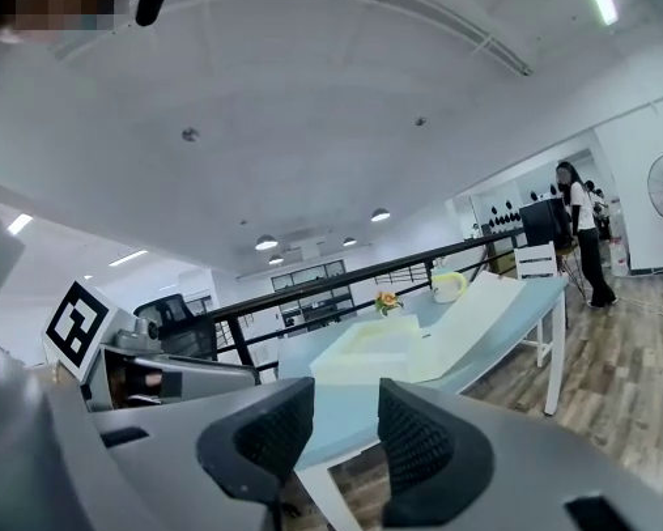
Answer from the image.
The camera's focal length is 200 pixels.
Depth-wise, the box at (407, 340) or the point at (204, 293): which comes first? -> It looks like the box at (407, 340) is nearer.
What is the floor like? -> The floor has a wood-plank look in mixed brown and grey tones.
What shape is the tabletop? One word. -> Rectangular
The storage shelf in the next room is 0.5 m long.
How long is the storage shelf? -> The storage shelf is 0.5 m long.
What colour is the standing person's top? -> The standing person's top is white, with dark sleeves.
